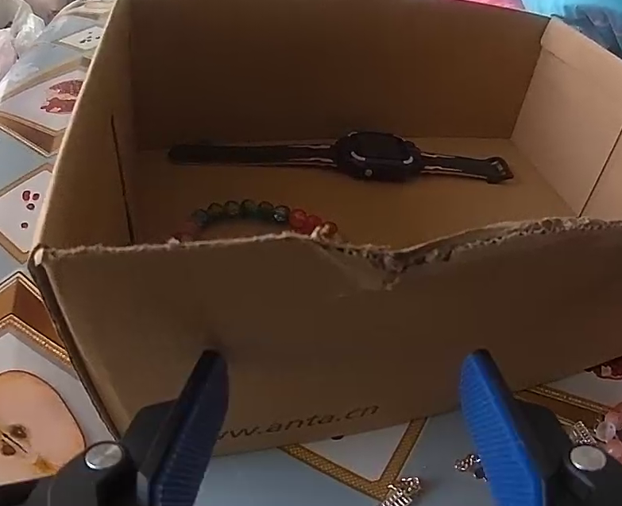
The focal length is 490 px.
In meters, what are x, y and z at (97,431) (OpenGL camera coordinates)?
(-0.087, -0.072, -0.175)

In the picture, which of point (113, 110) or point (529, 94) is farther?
point (529, 94)

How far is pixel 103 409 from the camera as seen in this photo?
0.134 m

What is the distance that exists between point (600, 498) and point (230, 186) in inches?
10.31

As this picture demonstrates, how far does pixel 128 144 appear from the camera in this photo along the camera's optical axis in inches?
9.70

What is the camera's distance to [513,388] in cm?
20.2

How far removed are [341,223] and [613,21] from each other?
1.503ft

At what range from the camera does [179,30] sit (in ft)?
0.856

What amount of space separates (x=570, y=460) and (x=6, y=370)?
0.215 metres

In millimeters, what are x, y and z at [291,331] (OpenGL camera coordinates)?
(-5, -20, -123)

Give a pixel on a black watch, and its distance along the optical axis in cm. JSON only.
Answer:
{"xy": [379, 158], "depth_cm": 30.5}

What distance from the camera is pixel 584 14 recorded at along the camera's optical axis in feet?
1.520

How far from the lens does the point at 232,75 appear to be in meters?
0.289

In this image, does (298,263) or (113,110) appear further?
(113,110)

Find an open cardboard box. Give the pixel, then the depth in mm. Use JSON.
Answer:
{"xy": [363, 337], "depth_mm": 133}

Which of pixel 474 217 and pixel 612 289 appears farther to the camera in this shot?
pixel 474 217

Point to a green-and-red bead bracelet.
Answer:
(260,218)

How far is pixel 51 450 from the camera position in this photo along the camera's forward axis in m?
0.165

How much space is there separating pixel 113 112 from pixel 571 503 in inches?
8.39

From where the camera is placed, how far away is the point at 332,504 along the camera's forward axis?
0.550 feet
